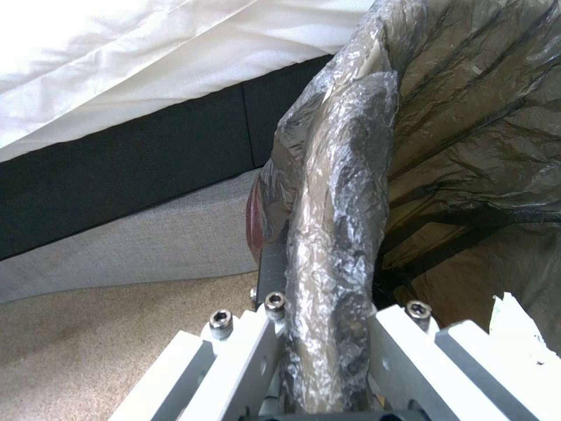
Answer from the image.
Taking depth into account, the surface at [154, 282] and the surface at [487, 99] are 584 mm apart.
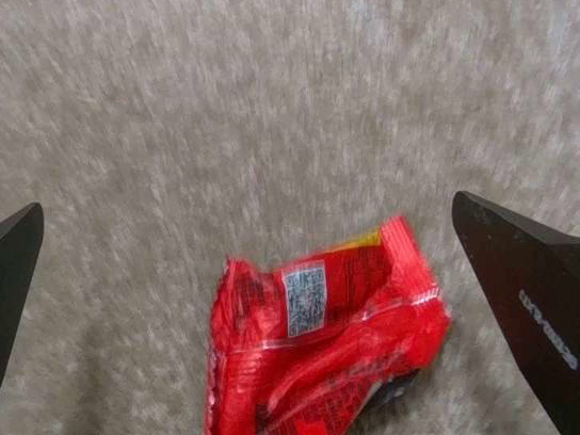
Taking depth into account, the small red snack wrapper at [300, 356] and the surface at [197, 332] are 32 mm apart.
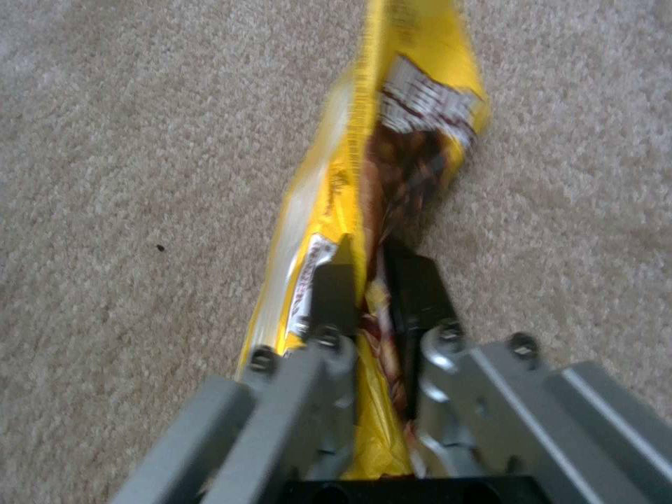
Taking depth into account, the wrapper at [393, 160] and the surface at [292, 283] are 53 mm apart.
